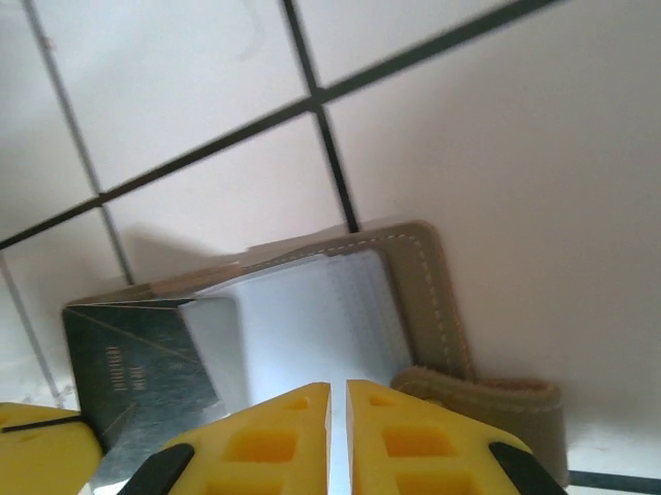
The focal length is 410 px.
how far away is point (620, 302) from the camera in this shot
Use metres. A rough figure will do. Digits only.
0.08
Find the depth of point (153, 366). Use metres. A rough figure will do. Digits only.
0.12
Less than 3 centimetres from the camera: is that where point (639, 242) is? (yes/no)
No.
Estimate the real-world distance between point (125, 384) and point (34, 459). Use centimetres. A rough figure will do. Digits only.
3
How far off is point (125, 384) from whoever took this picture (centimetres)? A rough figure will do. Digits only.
13
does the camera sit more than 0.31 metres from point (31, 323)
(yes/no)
No.
